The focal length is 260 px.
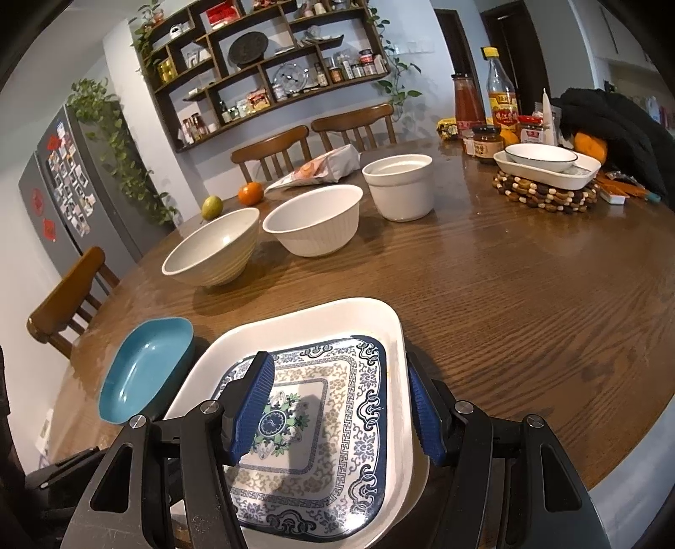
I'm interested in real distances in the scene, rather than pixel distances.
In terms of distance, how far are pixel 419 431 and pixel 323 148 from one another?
1500 millimetres

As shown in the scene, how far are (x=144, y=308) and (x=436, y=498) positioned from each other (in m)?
0.437

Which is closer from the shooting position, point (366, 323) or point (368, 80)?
point (366, 323)

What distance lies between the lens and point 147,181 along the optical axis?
1153mm

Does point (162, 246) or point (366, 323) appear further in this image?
point (162, 246)

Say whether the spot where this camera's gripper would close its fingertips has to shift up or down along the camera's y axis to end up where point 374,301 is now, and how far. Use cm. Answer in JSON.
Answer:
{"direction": "up", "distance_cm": 2.9}

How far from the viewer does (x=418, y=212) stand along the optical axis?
10.65 inches

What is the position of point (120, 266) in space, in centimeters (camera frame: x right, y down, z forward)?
(-117.7, -12.4, 106.7)

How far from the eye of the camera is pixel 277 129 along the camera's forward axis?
1.261 m

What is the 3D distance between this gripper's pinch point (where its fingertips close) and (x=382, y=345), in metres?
0.027

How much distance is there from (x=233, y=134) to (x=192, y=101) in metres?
0.376

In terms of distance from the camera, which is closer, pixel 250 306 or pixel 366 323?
pixel 366 323

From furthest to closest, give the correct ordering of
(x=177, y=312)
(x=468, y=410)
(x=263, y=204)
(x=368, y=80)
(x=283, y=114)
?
1. (x=283, y=114)
2. (x=368, y=80)
3. (x=263, y=204)
4. (x=177, y=312)
5. (x=468, y=410)

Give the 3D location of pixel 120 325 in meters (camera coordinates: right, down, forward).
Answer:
(-0.361, 0.061, 0.324)

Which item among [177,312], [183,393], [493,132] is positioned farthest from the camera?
[493,132]

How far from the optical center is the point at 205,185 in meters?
1.430

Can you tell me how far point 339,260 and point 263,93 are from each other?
1.345 meters

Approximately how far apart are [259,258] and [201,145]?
4.777 ft

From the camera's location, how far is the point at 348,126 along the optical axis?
1.142 m

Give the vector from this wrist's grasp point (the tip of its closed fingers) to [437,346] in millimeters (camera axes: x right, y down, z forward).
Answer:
(62, 0, 21)

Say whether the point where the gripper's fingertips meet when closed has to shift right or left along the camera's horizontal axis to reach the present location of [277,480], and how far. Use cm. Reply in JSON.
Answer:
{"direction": "left", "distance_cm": 3.0}

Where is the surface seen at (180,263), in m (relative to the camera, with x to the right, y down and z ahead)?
(-0.205, -0.033, 0.301)

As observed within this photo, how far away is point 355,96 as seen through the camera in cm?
116.9

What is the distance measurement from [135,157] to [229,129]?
609mm

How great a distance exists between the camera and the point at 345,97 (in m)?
1.168

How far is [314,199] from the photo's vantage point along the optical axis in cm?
31.5

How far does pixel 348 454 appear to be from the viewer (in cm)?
10.1
